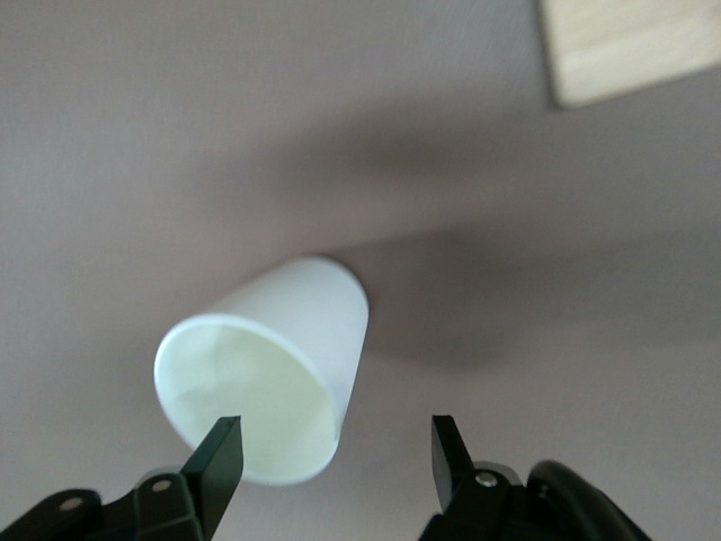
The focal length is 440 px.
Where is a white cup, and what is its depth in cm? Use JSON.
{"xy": [268, 357], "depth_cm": 21.5}
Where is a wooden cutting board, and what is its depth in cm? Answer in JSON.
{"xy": [612, 47], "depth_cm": 14.7}
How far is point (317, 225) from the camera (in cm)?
21.6
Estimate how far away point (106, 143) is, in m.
0.226
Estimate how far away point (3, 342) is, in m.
0.316
